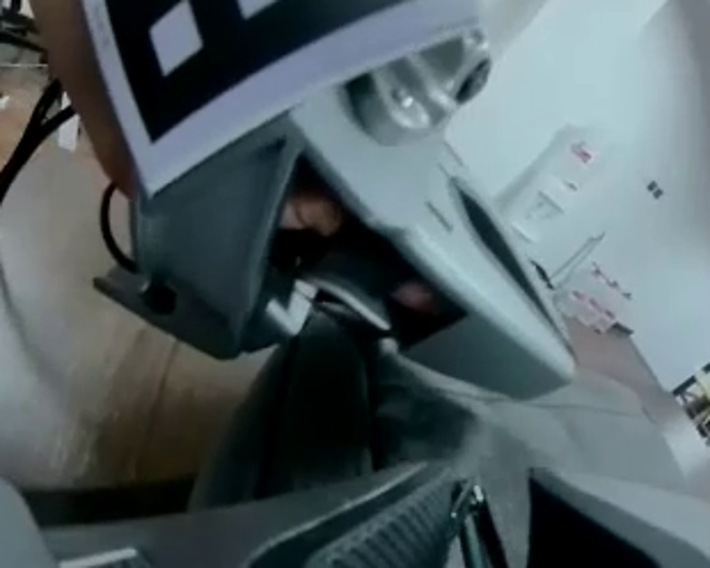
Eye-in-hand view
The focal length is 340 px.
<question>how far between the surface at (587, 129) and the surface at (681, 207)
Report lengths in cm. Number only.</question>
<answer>148.7</answer>
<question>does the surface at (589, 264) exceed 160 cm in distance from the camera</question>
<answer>yes</answer>
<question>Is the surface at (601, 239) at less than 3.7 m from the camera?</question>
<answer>yes</answer>
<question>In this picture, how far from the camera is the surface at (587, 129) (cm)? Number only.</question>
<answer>185.3</answer>
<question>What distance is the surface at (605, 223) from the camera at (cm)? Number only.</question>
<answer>239.9</answer>
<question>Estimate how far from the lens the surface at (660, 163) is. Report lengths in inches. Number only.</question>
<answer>77.6</answer>
